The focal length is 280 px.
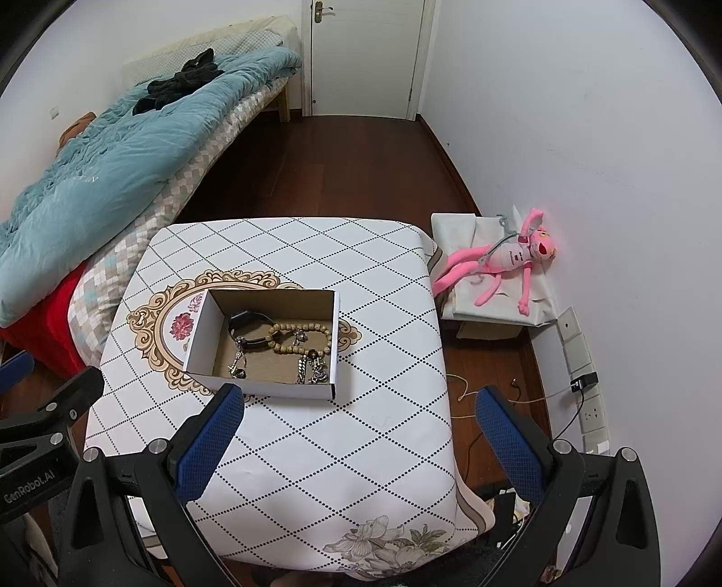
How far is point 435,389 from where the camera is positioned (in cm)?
35.1

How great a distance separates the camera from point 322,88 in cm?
166.5

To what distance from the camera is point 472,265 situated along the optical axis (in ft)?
2.55

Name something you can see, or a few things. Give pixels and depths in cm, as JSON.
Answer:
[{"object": "pink plush toy", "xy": [506, 262], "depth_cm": 75.6}]

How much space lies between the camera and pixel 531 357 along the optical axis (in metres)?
0.79

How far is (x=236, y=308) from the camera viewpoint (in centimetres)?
36.5

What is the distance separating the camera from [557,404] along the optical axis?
636 millimetres

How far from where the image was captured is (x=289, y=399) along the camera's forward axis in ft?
1.09

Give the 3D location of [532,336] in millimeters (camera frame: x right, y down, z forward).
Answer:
(579, 100, 802)

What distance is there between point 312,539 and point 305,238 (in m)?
0.47

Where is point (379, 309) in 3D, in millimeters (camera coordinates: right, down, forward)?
(30, 5, 414)

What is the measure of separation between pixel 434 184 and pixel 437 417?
4.501ft

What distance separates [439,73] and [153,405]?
2.14 metres

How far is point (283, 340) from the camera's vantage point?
0.37 m

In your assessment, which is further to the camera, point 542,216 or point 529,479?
point 542,216

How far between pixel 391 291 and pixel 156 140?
0.70 metres

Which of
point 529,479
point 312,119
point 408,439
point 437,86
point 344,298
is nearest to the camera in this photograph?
point 529,479

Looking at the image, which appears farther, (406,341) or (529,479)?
(406,341)
